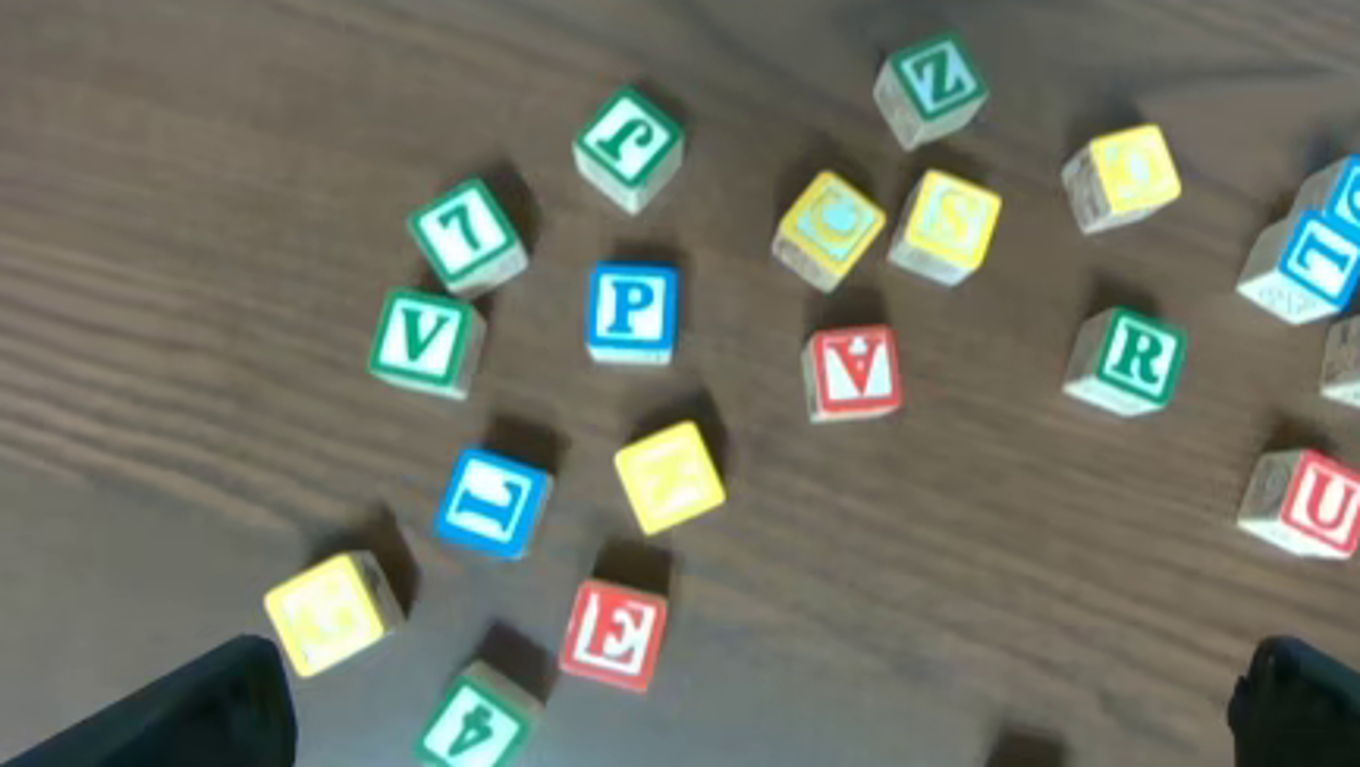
Q: If you average the pixel positions of the yellow-edged cube at (953, 209) and the yellow-topped cube at (667, 473), is the result to the left or right of the yellow-topped cube at (667, 473)?
A: Right.
Q: If things can only be pushed leftward in the camera's view, which of the green-topped cube at (632, 136) or the yellow-edged cube at (953, 209) should be pushed to widen the gap between them?
A: The green-topped cube.
